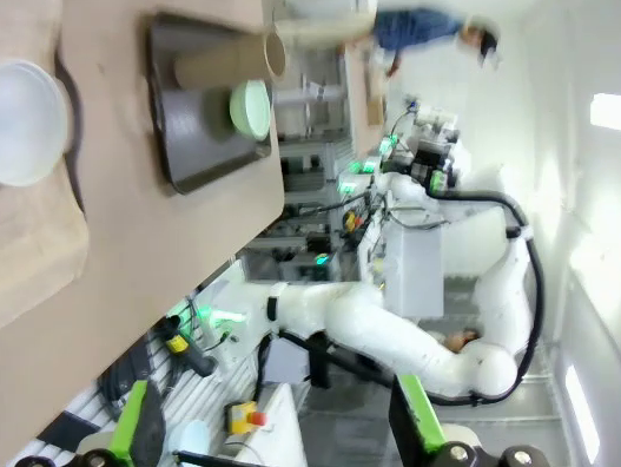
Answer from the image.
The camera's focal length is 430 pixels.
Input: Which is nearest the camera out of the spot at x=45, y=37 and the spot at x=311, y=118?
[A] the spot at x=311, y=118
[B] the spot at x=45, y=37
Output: B
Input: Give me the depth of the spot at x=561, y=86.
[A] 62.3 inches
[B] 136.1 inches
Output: B
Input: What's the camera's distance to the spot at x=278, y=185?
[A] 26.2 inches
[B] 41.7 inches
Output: B
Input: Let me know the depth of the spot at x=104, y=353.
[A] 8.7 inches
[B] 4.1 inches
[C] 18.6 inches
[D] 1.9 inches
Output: C
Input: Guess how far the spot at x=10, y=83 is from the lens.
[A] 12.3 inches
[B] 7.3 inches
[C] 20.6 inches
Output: A
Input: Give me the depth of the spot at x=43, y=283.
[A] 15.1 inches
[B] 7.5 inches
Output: A
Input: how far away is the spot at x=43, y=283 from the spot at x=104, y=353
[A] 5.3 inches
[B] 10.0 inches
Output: A
